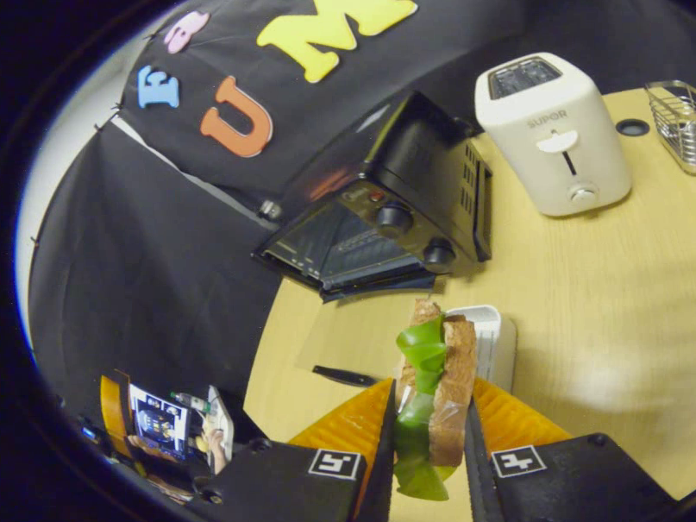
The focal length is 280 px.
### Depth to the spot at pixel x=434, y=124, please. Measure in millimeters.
around 300 millimeters

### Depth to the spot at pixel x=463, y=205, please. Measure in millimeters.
around 290 millimeters

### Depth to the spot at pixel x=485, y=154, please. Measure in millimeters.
around 447 millimeters

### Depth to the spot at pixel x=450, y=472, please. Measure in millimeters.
around 87 millimeters

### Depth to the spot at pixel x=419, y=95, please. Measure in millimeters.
around 301 millimeters

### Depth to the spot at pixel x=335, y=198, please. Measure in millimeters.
around 256 millimeters

